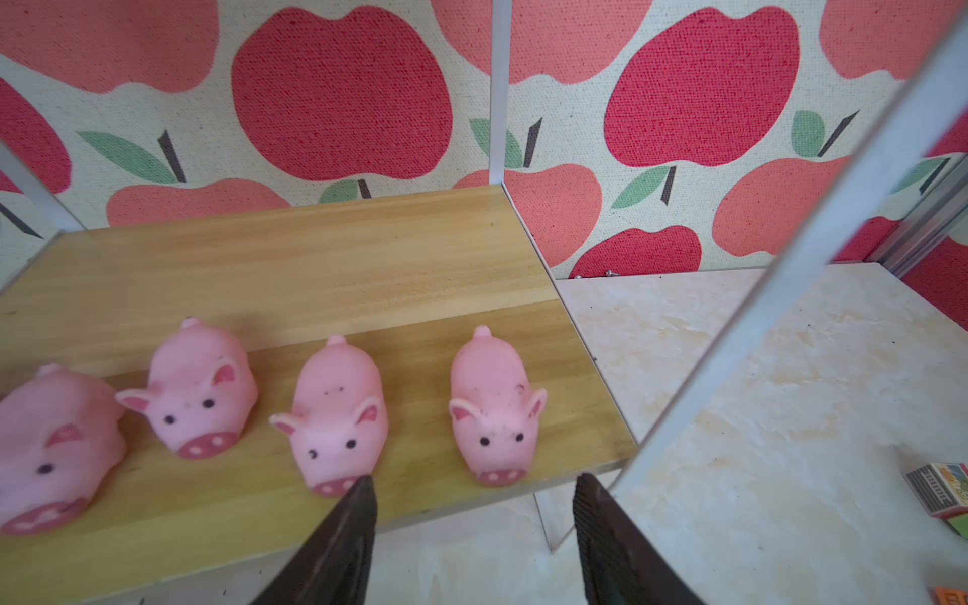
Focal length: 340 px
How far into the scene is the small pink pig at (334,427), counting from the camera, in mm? 107 mm.
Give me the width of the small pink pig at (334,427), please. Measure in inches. 1.4 in.
